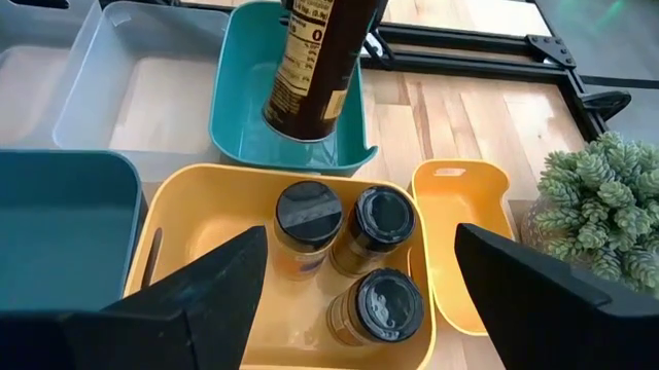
[request] What's the forward offset of the yellow tray at pixel (196, 231) from the fingertips along the tool axis?
[reply] 172 millimetres
[request] I need to line up with the yellow tray at pixel (196, 231). How far sideways?
[reply] Left by 130 millimetres
